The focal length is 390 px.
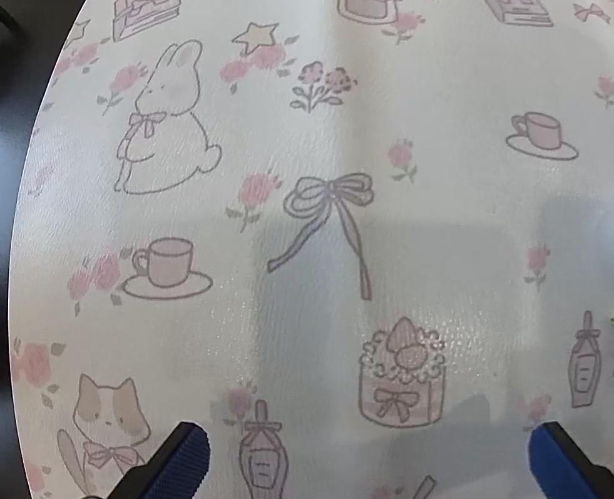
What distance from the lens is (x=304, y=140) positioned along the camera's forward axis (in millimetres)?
137

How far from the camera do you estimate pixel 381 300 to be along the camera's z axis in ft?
0.416

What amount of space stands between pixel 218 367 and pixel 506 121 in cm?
14.4

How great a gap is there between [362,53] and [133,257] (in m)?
0.117

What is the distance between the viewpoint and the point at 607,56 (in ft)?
0.463

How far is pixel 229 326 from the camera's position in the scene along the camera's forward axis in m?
0.128

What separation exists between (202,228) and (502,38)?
0.500ft

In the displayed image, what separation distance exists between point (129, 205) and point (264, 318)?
6.8 centimetres

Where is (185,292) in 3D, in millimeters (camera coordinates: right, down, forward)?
(-43, 14, 131)

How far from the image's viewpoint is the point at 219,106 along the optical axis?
0.141 m

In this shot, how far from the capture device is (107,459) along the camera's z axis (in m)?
0.123

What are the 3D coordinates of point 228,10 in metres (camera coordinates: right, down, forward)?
(-0.040, -0.110, 0.150)

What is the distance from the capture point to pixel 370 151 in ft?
0.443

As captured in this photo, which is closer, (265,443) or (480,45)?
(265,443)

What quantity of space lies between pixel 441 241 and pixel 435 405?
58 millimetres

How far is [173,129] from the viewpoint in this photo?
0.141 m

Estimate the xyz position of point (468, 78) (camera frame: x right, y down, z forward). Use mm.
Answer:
(63, -73, 139)

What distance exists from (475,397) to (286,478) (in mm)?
74

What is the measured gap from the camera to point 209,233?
134 millimetres
